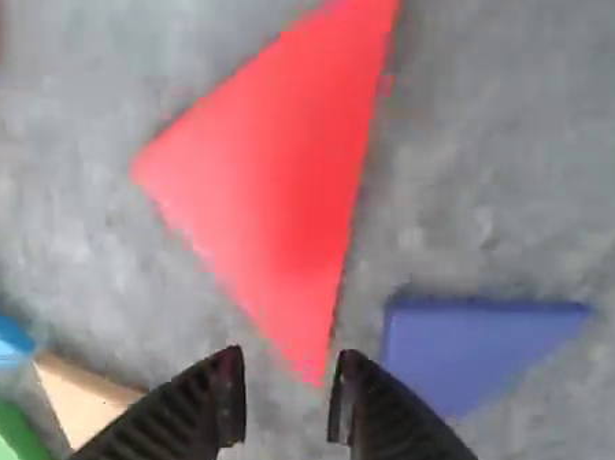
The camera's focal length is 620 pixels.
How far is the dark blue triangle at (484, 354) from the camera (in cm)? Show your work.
Physical span: about 2.7 cm
Edges: (483, 400), (487, 299)
Span in the image = sqrt((487 - 483)^2 + (400 - 299)^2) = 101 px
Depth = focal length * physical span / span in the image = 620 * 2.7 / 101 = 16.6 cm
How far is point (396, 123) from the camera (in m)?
0.143
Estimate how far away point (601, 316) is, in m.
0.160
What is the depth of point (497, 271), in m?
0.156
